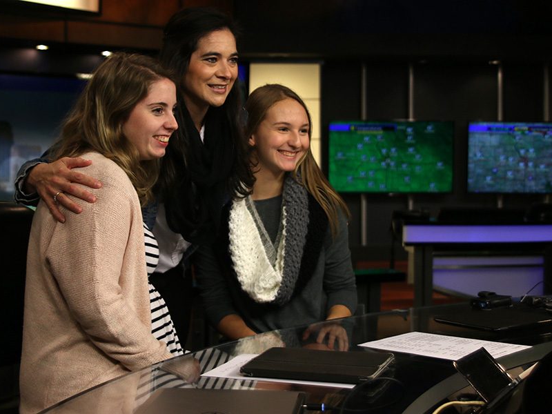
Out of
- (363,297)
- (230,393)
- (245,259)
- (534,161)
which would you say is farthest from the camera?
(534,161)

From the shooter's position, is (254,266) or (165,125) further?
(254,266)

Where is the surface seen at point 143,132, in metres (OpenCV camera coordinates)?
(-0.32, -0.18, 1.69)

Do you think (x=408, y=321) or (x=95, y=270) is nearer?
(x=95, y=270)

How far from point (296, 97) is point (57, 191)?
3.52 feet

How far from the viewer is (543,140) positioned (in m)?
8.82

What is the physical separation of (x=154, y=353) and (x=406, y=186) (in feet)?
24.8

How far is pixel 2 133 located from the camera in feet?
22.4

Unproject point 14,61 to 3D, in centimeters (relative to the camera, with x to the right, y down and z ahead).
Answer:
(-254, -141, 671)

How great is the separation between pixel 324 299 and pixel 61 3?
4.16 m

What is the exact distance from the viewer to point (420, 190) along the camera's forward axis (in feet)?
28.6

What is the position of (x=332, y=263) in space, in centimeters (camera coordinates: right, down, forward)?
(19, 19, 231)

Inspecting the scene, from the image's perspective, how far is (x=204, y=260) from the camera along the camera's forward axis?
2.24 metres

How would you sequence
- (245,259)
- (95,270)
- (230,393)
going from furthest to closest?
(245,259) → (95,270) → (230,393)

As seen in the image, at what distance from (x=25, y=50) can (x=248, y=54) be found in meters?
2.50

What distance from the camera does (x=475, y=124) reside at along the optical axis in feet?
28.7

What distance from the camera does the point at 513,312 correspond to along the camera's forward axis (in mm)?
1662

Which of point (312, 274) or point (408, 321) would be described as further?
point (312, 274)

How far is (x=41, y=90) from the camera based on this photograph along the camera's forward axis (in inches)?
277

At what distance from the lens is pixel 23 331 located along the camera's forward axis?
1.54 m

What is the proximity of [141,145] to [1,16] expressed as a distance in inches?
207

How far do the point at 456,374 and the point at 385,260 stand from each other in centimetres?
776

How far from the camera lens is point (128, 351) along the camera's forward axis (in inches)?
53.8
